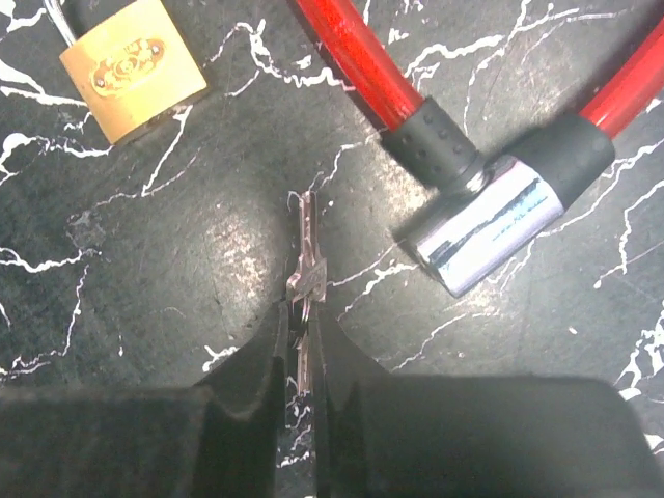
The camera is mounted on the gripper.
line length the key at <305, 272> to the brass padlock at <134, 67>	8.2 cm
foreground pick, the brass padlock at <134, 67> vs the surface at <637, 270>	The brass padlock at <134, 67>
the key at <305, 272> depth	15.0 cm
